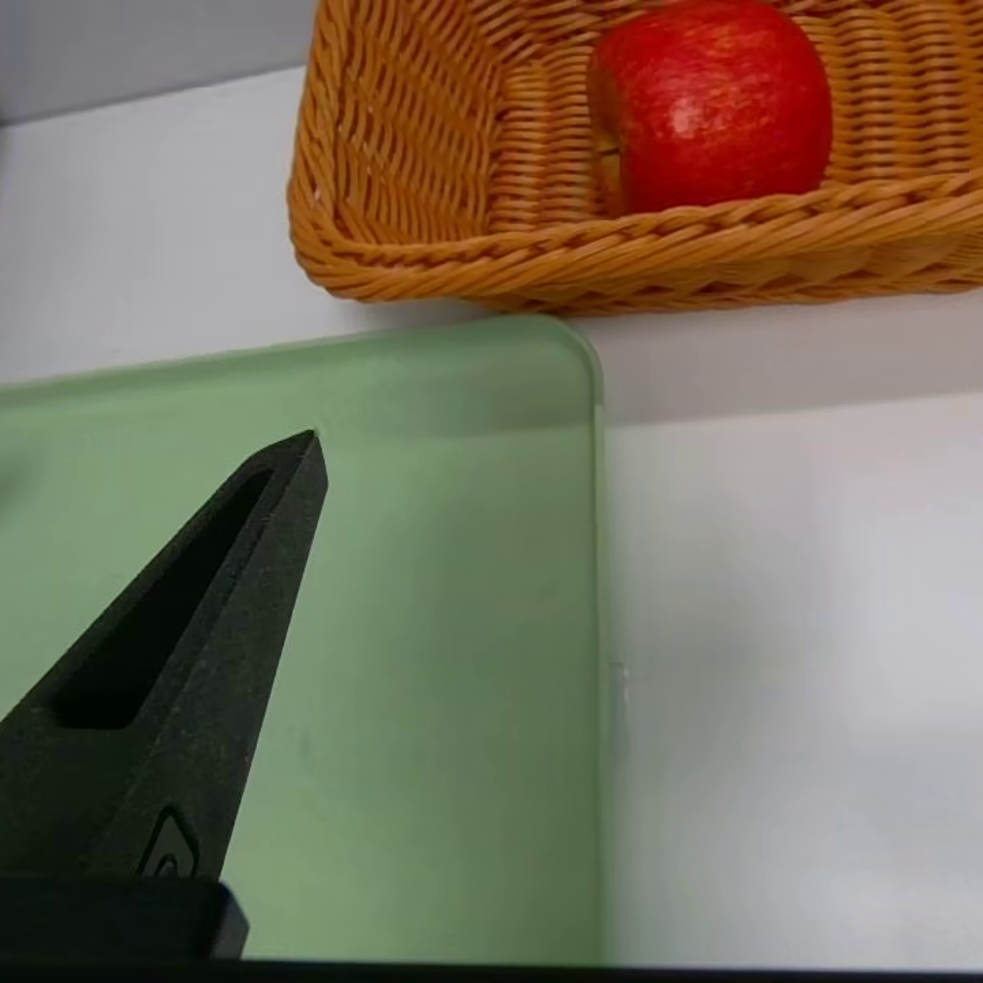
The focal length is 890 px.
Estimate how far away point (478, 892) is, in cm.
27.4
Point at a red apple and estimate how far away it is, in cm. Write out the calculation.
Location: (706, 70)
Endpoints: (592, 114), (828, 86)
Size in the image = sqrt((828 - 592)^2 + (114 - 86)^2) = 238 px
Real size: about 7.2 cm
Distance = focal length * real size / size in the image = 890 * 7.2 / 238 = 26.9 cm
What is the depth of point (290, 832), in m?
0.29
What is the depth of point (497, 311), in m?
0.35
